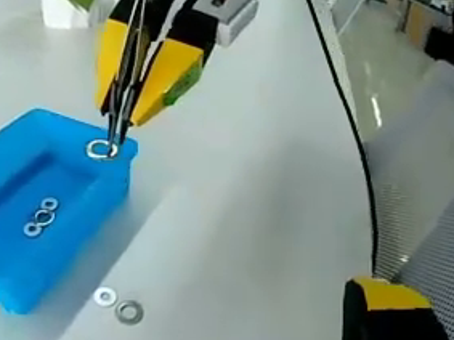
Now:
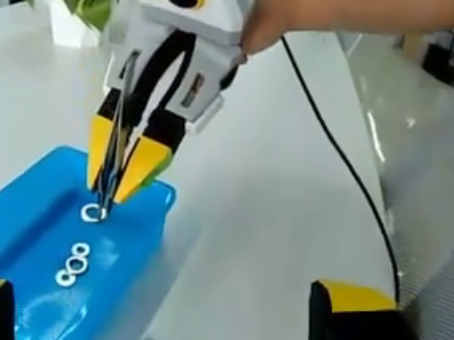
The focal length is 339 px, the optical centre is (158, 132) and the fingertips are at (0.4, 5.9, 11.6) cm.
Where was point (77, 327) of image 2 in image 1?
[38, 274]
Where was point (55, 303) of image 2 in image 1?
[20, 253]
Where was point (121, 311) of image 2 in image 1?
[80, 259]
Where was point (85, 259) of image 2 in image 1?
[53, 212]
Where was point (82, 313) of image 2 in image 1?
[44, 261]
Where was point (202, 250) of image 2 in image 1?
[169, 207]
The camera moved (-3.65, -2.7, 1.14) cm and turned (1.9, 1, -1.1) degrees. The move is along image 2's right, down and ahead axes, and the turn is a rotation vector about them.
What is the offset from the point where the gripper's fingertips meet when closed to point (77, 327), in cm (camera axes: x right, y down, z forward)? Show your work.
In image 1: (38, 274)
Lens distortion: too large to triangulate
Estimated depth ≈ 16.9 cm
Right of the camera ≈ -4.7 cm
Down from the camera ≈ 11.3 cm
From the fingertips = (right, down, depth) - fingertips = (-4.7, 11.3, 16.9) - (0.4, 5.9, 11.6) = (-5.1, 5.4, 5.3) cm
Would closing now pinch that exact spot? no
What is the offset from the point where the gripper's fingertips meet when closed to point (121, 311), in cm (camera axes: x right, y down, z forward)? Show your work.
In image 1: (80, 259)
Lens distortion: large, but it mostly cancels out here
Corrected for the turn = (80, 259) rotated by (-1.9, -1, 1.1) degrees = (70, 271)
Disparity in x = 70 - 121 = -51 px
Pixels from centre = 70 - 158 = -88 px
Depth = (focal length × move right - pixels from centre × move ahead) / disparity = (339 × (-3.65) - (-88) × 1.14) / (-51) = (-1237.35 - (-100.32)) / (-51) = -1137.03 / (-51) = 22.3 cm
Right of the camera ≈ -2.8 cm
Down from the camera ≈ 13.1 cm
From the fingertips = (right, down, depth) - fingertips = (-2.8, 13.1, 22.3) - (0.4, 5.9, 11.6) = (-3.2, 7.2, 10.7) cm
Would closing now pinch that exact spot? no
